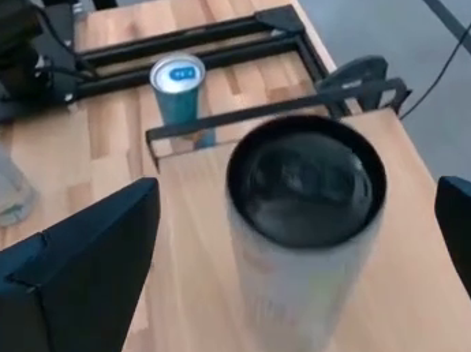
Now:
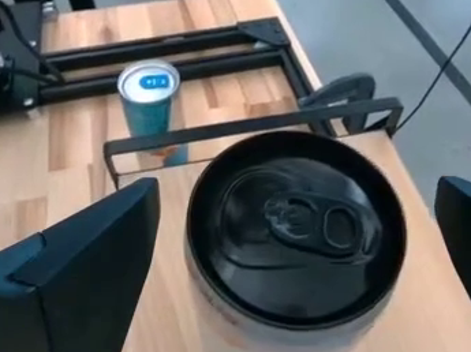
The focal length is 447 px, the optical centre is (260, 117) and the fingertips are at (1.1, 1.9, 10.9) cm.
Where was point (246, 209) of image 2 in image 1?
[269, 178]
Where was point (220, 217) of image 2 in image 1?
[250, 184]
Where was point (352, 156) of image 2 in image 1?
[352, 134]
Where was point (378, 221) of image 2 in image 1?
[369, 181]
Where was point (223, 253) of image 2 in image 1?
[256, 206]
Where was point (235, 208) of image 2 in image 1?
[261, 176]
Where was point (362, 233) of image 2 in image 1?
[359, 191]
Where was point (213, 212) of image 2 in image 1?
[247, 178]
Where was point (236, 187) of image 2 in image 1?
[260, 161]
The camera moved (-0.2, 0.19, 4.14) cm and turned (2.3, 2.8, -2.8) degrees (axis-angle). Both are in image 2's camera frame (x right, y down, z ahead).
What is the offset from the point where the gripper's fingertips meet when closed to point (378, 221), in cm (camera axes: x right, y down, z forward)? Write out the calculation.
Same point in image 1: (369, 181)
Lens distortion: small
Without the rotation = (369, 181) rotated by (-2.3, -2.8, 2.8) degrees = (343, 203)
Shift in x = 343 − 378 = -35 px
Pixels from centre = 343 − 260 = 83 px
Depth = (focal length × move right − pixels from centre × move ahead) ÷ shift = (447 × (-0.2) − 83 × 4.14) ÷ (-35) = (-89.4 − 343.62) ÷ (-35) = -433.02 ÷ (-35) = 12.4 cm
Right of the camera = (x − centre x) × depth ÷ focal length = (378 − 260) × 12.4 ÷ 447 = 3.3 cm
Down from the camera = (y − centre y) × depth ÷ focal length = (221 − 117) × 12.4 ÷ 447 = 2.9 cm
From the fingertips = (right, down, depth) − fingertips = (3.3, 2.9, 12.4) − (1.1, 1.9, 10.9) = (2.2, 1.0, 1.5) cm
Between the fingers? maybe
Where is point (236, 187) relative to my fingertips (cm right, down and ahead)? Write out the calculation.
Same point in image 1: (260, 161)
Lens distortion: small
Without the rotation = (260, 161) rotated by (-2.3, -2.8, 2.8) degrees = (235, 179)
Shift in y = 179 − 187 = -8 px, too small to triangulate
Estimated depth ≈ 12.2 cm
Right of the camera = (x − centre x) × depth ÷ focal length = (236 − 260) × 12.2 ÷ 447 = -0.7 cm
Down from the camera = (y − centre y) × depth ÷ focal length = (187 − 117) × 12.2 ÷ 447 = 1.9 cm
From the fingertips = (right, down, depth) − fingertips = (-0.7, 1.9, 12.2) − (1.1, 1.9, 10.9) = (-1.8, 0.0, 1.3) cm
Between the fingers? maybe
